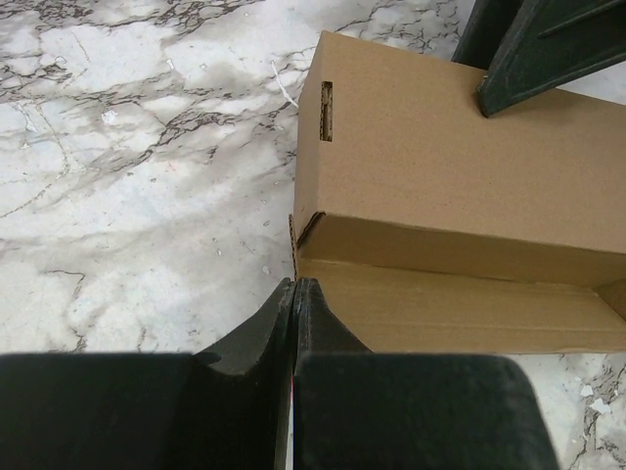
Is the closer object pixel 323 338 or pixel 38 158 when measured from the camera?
pixel 323 338

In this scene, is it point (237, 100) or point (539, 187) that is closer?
point (539, 187)

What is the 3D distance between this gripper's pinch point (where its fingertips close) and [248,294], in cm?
4.0

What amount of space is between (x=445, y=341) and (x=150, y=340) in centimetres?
13.4

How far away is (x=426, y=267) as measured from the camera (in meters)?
0.188

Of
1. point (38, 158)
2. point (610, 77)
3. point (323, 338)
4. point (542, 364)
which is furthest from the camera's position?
point (610, 77)

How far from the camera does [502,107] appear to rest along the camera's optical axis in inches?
6.86

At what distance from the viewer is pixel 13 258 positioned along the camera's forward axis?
0.160 metres

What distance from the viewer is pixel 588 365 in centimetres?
21.6

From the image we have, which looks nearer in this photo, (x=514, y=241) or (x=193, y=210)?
(x=514, y=241)

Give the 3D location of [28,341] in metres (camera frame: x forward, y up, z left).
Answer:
(0.153, -0.041, 0.116)

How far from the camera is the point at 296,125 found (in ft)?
0.702

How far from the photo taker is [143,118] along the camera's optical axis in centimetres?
19.2

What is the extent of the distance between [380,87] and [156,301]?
0.448 feet

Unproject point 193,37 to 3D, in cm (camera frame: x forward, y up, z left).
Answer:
(21.4, 11.4, 7.0)

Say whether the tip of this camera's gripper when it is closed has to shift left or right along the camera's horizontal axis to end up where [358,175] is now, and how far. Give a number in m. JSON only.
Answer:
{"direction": "right", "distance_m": 0.023}

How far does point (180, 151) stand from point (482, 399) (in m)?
0.190

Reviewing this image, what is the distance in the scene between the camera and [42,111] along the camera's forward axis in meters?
0.181

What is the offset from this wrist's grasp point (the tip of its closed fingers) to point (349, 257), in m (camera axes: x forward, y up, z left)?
(0.028, 0.011, -0.022)

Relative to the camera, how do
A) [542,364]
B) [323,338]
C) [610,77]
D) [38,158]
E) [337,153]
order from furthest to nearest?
1. [610,77]
2. [542,364]
3. [38,158]
4. [337,153]
5. [323,338]

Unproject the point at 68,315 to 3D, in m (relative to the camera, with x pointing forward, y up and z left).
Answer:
(0.159, -0.032, 0.104)

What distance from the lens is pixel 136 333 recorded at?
163mm

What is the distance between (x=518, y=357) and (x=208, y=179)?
0.190 meters

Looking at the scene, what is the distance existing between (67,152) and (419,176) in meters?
0.161

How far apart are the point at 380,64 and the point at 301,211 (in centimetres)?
7.7

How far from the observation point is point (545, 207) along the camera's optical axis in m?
0.166

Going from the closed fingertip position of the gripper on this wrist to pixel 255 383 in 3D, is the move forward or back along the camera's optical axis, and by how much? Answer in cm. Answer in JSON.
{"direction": "back", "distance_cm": 10.0}
